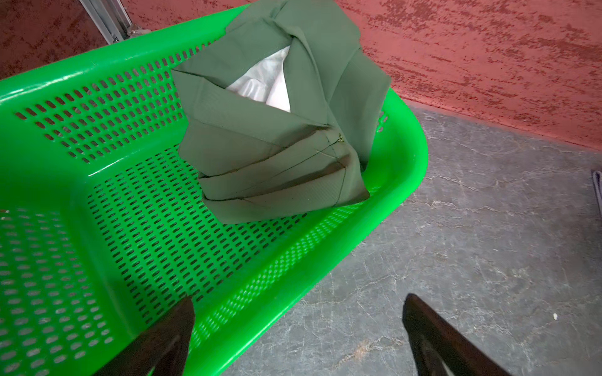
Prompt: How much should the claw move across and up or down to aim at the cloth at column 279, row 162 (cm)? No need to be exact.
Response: 2 centimetres to the left and 2 centimetres up, roughly.

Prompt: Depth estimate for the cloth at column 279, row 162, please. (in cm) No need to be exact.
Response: Around 20 centimetres.

